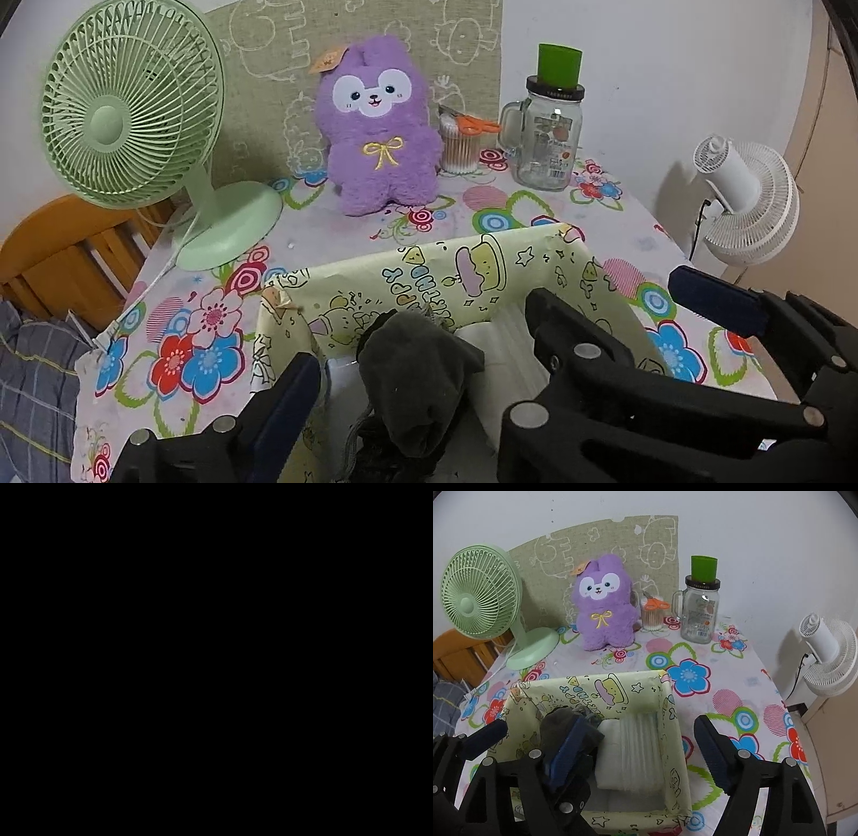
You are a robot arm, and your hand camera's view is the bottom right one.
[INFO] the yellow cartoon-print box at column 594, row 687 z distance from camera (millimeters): 194
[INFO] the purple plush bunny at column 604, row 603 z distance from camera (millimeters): 344
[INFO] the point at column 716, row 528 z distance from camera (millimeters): 322
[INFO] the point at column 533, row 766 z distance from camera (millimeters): 59
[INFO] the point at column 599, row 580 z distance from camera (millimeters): 345
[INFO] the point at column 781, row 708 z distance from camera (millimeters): 241
